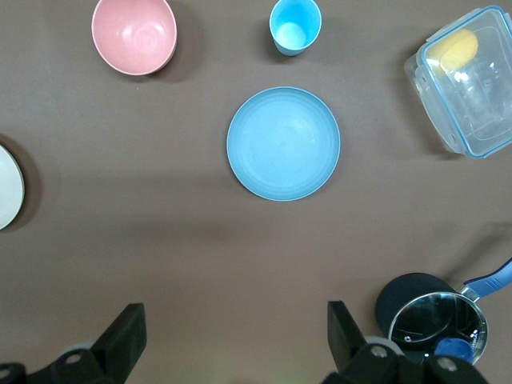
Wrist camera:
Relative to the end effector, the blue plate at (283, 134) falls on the right.
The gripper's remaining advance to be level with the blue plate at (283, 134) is 407mm.
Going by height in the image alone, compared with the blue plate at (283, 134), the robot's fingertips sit lower.
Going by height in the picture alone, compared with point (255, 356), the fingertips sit higher.
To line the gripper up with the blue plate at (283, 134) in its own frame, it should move 61mm to the right and 120mm up.
